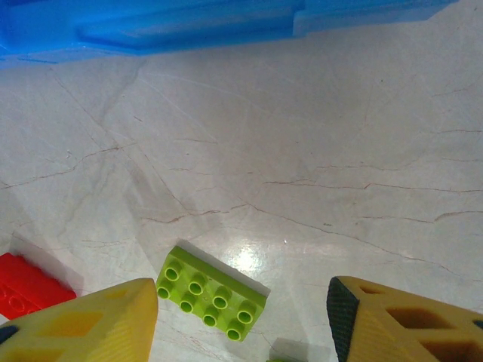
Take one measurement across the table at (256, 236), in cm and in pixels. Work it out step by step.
True size ≈ 17.2 cm
Opposite edges: (230, 47), (272, 343)
Size in the image = sqrt((272 - 230)^2 + (343 - 47)^2) = 299 px
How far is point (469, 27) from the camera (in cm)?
11.4
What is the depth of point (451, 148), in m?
0.128
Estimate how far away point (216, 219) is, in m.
0.168
